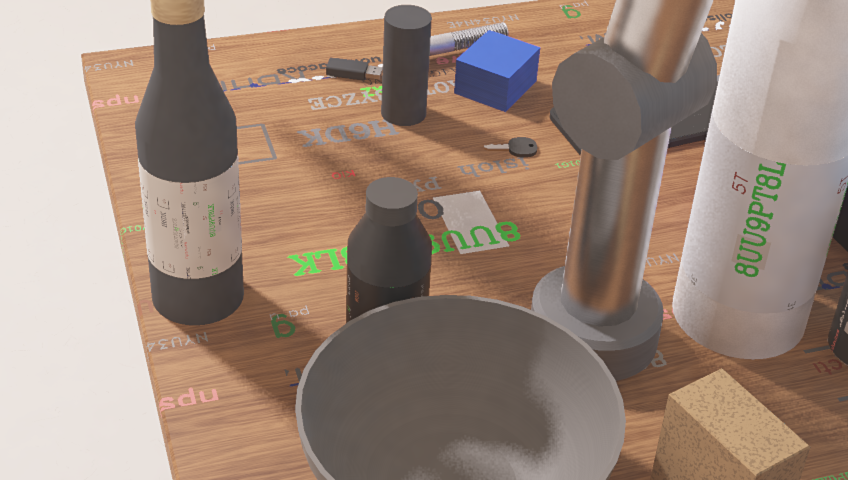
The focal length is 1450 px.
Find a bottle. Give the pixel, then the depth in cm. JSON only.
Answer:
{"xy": [189, 174], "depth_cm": 85.2}

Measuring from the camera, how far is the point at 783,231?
0.86 meters

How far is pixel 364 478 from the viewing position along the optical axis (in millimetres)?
826

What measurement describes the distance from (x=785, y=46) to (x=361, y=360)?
0.30 metres

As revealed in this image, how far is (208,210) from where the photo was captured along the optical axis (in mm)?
874

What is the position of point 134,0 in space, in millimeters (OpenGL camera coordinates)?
(-557, 461, -2790)

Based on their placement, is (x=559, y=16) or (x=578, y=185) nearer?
(x=578, y=185)

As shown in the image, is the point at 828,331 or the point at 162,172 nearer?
the point at 162,172

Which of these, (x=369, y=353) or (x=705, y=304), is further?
(x=705, y=304)

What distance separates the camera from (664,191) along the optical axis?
1.06 metres

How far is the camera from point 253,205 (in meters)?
1.03

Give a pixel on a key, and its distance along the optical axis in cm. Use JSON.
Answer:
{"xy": [516, 147], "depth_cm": 109.1}

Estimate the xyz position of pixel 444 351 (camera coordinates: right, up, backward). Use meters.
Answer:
(0.012, -0.067, -0.872)

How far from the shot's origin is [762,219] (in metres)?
0.86

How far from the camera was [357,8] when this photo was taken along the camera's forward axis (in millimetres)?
2806

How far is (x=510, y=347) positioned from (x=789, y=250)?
0.584 ft

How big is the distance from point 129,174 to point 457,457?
1.159 feet

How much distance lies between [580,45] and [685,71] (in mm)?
431

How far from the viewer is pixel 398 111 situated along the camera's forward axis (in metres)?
1.10
